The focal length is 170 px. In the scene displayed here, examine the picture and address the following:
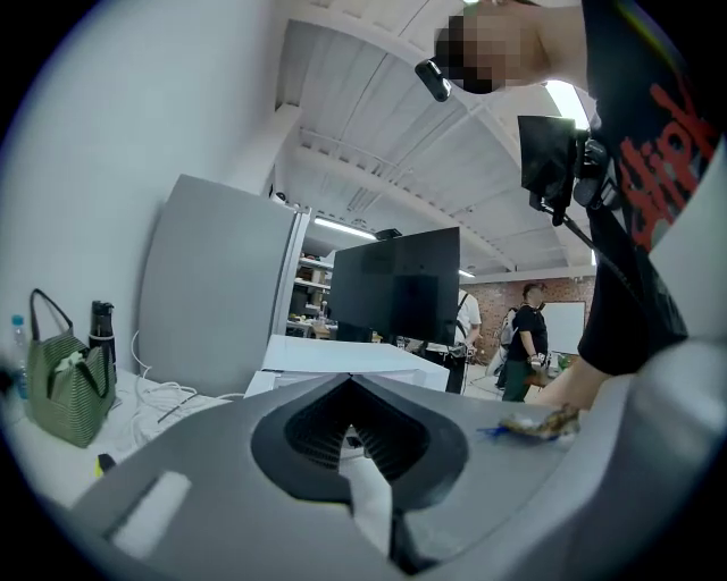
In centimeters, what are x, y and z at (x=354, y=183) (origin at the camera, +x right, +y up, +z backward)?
(-13.9, 138.4, -205.6)

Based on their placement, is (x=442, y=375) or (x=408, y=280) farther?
(x=408, y=280)

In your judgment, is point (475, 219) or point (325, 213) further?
point (325, 213)

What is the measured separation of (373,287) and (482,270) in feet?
13.09

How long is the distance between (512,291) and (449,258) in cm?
405.8

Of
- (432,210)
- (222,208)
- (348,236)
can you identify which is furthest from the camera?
(348,236)

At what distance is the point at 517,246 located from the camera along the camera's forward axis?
286.5 cm

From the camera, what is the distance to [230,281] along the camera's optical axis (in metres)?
0.50

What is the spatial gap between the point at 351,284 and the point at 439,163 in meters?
1.72

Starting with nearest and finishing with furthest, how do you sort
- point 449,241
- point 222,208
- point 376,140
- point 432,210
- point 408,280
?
point 222,208 → point 449,241 → point 408,280 → point 376,140 → point 432,210

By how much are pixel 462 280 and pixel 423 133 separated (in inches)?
148.75

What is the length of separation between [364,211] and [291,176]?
1319 millimetres

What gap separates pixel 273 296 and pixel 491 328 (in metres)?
4.85

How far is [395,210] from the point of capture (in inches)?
111.18

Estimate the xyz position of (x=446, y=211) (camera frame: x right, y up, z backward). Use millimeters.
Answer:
(1337, 1257, -2530)

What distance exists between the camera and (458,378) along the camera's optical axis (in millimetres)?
1265

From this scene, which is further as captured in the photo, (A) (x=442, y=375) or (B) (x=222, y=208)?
(B) (x=222, y=208)

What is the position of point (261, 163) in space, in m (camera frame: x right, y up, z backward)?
(-0.793, 0.951, -1.025)

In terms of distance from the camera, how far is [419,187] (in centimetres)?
214.7

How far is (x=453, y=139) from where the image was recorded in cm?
126.7

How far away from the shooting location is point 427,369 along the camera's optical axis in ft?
1.33

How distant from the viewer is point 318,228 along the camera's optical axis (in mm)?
3549

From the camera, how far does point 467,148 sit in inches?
51.89
